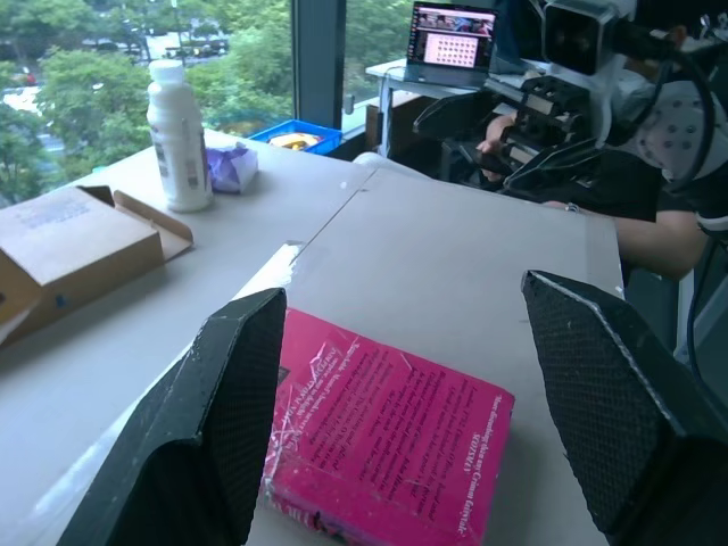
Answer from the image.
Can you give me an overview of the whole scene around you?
I'm over a light-coloured table next to large windows that look out on green trees. A bright pink book with printed text is between my gripper fingers, and a cardboard box, a white bottle and a crumpled purplish package sit to the left. Further back there's a blue tray, an open laptop, and a person's arm near some dark mechanical equipment with cables.

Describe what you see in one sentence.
A pink book lies between two dark gripper fingers on a pale table by a window, with a cardboard box, a white bottle and some robotic equipment further back.

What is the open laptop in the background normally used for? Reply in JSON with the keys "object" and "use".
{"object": "laptop", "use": "computing tasks such as browsing, writing and running programs"}

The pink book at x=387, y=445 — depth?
Around 0.301 metres.

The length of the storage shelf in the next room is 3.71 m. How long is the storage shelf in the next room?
3.71 m

